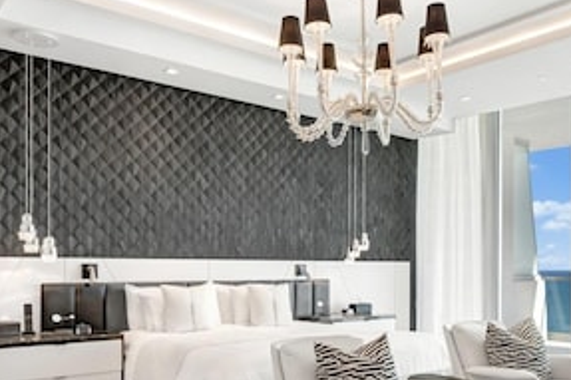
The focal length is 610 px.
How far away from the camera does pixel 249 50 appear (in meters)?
5.62

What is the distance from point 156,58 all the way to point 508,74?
3168 mm

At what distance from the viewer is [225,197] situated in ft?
20.8

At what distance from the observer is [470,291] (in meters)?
7.46

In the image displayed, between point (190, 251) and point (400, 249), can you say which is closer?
point (190, 251)

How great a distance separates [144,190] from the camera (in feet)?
19.0

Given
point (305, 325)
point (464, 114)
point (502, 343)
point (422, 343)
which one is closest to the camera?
point (502, 343)

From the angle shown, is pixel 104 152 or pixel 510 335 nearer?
pixel 510 335

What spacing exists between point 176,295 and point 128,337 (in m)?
0.56

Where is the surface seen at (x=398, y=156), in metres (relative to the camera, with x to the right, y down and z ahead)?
(1.53, -0.42, 8.13)

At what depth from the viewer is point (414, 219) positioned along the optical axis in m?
8.19

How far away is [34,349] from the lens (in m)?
4.56

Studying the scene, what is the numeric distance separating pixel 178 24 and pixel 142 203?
5.40 feet

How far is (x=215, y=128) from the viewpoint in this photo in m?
6.33

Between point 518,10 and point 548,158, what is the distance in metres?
2.84

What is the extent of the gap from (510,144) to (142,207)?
456 centimetres

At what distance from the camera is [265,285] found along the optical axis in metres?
6.08

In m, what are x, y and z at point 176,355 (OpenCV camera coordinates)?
(-0.78, 1.20, 4.31)

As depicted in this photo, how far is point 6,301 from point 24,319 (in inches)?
9.4

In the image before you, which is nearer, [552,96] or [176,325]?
[176,325]

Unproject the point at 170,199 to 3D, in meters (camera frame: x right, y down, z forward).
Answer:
(-1.09, 0.12, 5.95)

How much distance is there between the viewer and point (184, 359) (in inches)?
166

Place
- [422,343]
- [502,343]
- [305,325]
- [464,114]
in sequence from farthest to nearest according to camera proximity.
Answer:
[464,114], [305,325], [422,343], [502,343]
